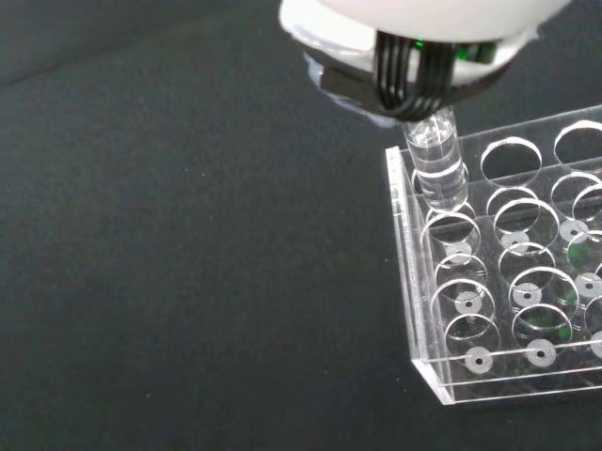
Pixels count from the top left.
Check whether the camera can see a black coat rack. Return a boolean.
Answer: False
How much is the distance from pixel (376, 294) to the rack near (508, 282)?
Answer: ~57 mm
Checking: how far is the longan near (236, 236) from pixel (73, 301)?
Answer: I can't spot any longan.
